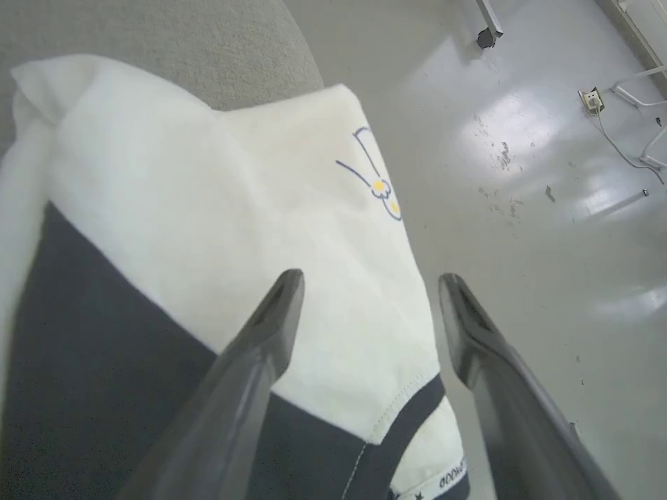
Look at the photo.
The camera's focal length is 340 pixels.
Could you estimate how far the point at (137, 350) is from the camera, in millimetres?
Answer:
134
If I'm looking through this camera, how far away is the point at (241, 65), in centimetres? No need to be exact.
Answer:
22
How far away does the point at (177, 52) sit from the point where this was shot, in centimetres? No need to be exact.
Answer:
19
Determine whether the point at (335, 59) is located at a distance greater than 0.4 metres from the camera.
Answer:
Yep.
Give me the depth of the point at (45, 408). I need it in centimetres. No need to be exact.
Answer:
12
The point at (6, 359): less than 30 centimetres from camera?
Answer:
Yep.
